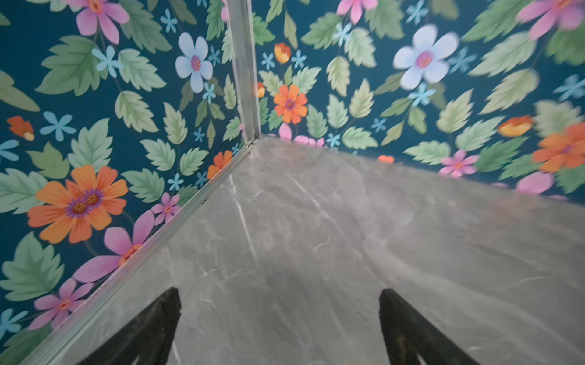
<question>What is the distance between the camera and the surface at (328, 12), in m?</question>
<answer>~0.367 m.</answer>
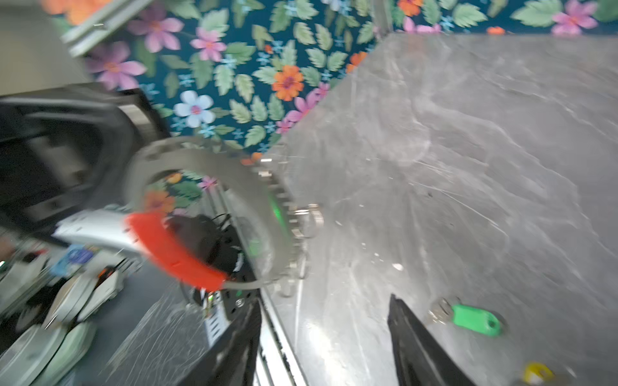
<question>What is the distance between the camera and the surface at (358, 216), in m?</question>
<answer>~0.388 m.</answer>
